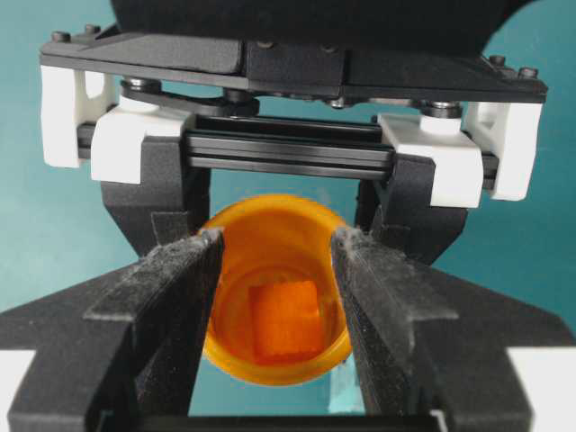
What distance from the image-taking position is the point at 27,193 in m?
0.336

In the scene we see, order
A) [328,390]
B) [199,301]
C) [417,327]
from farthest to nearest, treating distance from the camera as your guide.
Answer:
[328,390], [199,301], [417,327]

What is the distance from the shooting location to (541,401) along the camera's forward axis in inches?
2.77

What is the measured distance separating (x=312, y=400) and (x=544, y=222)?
6.27 inches

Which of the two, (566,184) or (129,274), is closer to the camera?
(129,274)

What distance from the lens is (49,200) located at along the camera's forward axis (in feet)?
1.095

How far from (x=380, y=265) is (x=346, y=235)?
0.107ft

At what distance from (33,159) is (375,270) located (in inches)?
11.37

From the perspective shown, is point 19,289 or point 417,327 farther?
point 19,289

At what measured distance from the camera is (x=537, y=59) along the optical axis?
35.4cm

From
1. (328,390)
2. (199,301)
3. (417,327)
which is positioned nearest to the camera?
(417,327)

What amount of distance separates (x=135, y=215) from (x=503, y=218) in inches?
9.21

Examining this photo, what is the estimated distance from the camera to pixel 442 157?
5.72 inches

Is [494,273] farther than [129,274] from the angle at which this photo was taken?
Yes

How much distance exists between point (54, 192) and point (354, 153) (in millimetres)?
238

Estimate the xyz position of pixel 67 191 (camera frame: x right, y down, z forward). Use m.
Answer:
(-0.124, -0.019, 0.335)

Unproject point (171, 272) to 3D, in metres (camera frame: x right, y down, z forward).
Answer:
(-0.022, 0.009, 0.113)

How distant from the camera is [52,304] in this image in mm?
97

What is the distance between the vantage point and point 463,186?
0.147m

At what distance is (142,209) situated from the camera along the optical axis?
15.3cm

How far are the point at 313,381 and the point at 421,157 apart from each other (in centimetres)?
18.5

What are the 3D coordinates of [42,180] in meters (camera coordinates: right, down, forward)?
(-0.140, -0.026, 0.338)

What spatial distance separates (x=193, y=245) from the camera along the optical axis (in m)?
0.137
